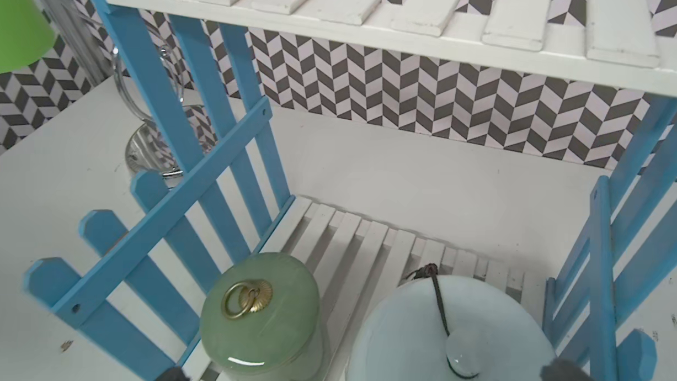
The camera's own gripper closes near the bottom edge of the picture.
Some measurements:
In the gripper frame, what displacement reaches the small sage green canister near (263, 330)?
The fingertips will meet the small sage green canister near (263, 330) after a gripper-frame move of 5.6 cm left, 11.0 cm down and 10.8 cm forward.
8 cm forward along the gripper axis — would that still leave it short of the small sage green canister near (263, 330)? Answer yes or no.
yes
